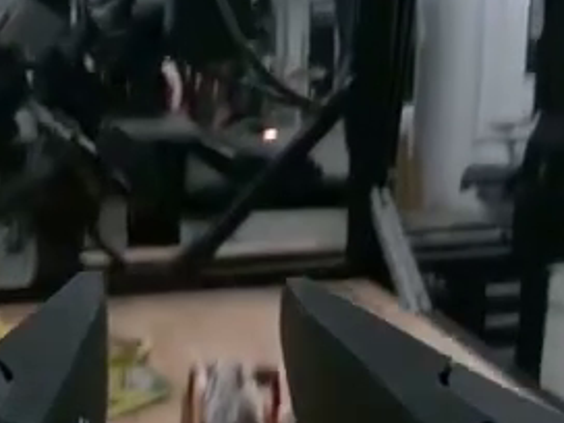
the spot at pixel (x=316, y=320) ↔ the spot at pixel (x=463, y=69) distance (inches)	151.0
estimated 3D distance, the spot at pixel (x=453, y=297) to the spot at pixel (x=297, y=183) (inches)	9.5
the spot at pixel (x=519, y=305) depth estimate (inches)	36.7
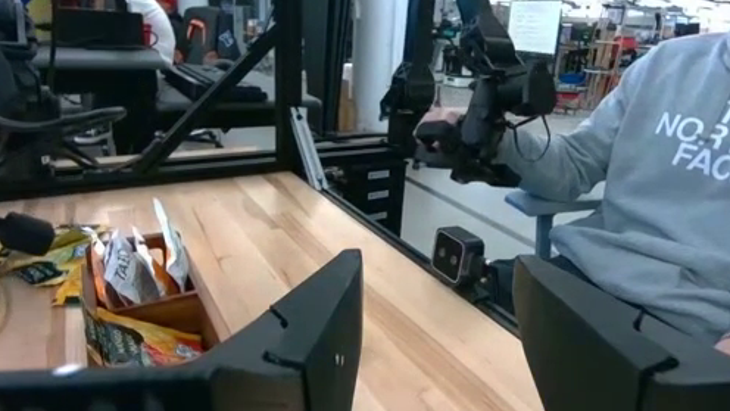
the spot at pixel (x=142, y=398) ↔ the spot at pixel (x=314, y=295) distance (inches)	1.8
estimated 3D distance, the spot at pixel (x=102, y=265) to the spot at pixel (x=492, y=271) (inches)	13.1
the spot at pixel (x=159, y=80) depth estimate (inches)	42.3
